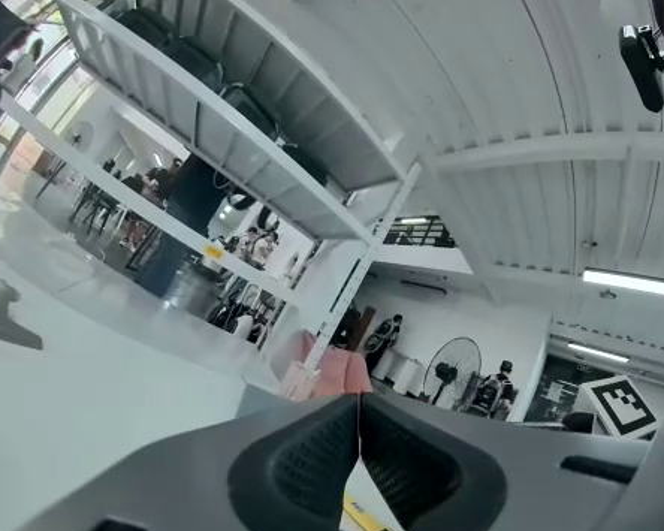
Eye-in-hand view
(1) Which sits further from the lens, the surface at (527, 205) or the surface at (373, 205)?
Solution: The farther one is the surface at (527, 205).
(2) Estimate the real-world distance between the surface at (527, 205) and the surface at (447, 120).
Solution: Close to 4.4 ft.
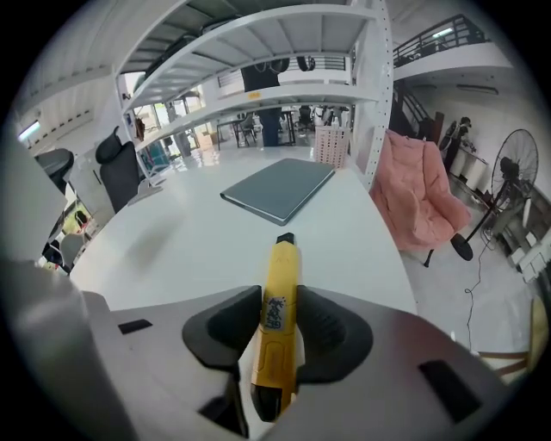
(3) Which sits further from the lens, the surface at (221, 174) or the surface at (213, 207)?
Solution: The farther one is the surface at (221, 174).
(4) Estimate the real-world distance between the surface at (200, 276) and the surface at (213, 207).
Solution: Close to 0.5 ft.
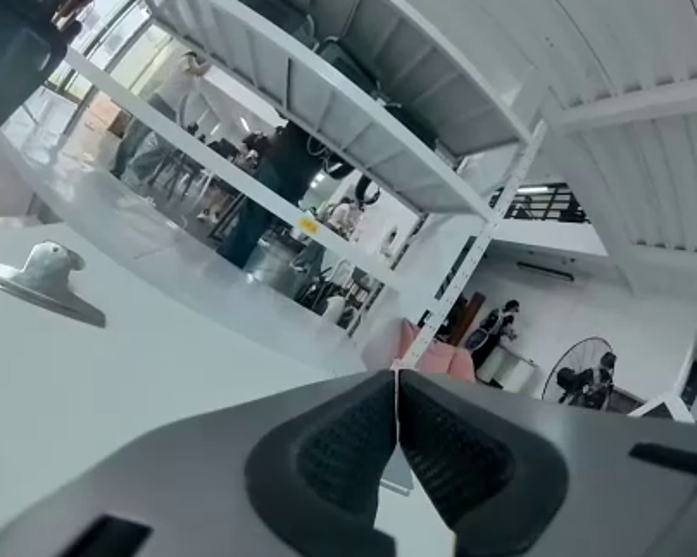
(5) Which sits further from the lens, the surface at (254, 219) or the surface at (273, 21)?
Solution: The farther one is the surface at (254, 219).
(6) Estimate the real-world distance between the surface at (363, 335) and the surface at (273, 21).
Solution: Close to 5.3 ft.
